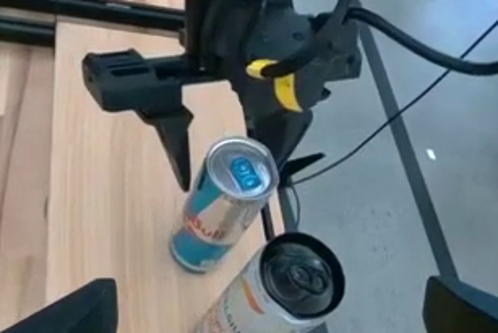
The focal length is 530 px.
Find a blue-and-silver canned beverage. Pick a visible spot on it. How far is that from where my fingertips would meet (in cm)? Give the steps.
Where the fingertips would meet: at (279, 295), depth: about 10.9 cm
Blue-and-silver canned beverage: at (237, 184), depth: about 36.0 cm
Forward = object depth - fingertip depth = 36.0 - 10.9 = 25.1 cm
Right of the fingertips: about -0.4 cm
Down from the fingertips: about -3.3 cm
Straight-line distance = sqrt(forward^2 + right^2 + down^2) = sqrt(25.1^2 + (-0.4)^2 + (-3.3)^2) = 25.3 cm
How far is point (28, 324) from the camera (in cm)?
8.2
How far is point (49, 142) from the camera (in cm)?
53.3
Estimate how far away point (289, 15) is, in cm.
30.2
